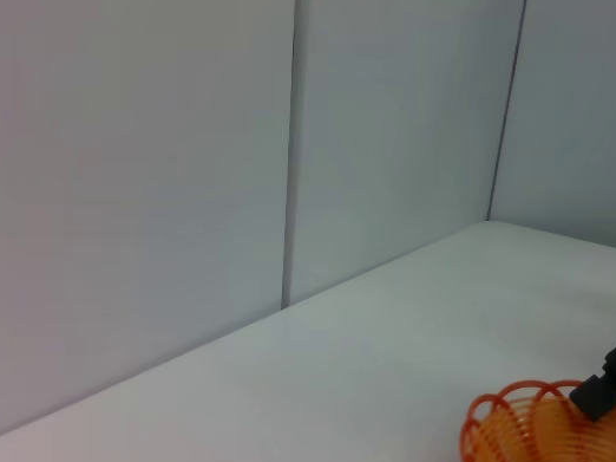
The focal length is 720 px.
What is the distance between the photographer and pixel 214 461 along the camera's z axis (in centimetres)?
38.2

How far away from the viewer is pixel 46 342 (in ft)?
1.320

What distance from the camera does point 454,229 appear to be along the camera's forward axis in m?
0.811

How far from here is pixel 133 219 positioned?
1.401 ft

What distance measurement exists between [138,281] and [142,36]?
0.146 m

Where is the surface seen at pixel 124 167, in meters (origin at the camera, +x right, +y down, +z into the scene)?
(-0.104, -0.036, 0.411)

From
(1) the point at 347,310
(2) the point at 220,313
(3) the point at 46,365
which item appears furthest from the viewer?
(1) the point at 347,310

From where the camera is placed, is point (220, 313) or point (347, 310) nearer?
point (220, 313)

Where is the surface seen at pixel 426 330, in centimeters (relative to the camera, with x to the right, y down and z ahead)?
(9.2, 7.7, 55.6)

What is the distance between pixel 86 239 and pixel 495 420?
0.788ft

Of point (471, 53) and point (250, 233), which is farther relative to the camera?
point (471, 53)

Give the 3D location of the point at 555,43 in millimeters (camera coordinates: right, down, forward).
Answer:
(269, -204, 789)

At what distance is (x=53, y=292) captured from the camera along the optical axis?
39.7 cm

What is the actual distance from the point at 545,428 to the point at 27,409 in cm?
28.3

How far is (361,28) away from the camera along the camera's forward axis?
0.554 meters

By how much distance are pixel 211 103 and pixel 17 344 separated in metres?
0.180

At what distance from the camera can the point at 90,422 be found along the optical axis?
1.345ft

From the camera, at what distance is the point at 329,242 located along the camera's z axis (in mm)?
606

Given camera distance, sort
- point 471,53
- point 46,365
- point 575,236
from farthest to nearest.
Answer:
point 575,236 > point 471,53 > point 46,365

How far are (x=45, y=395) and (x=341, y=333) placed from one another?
0.714 ft

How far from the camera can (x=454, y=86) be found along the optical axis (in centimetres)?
70.7

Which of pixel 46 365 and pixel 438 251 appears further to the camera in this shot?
pixel 438 251

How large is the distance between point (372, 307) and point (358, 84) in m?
0.181
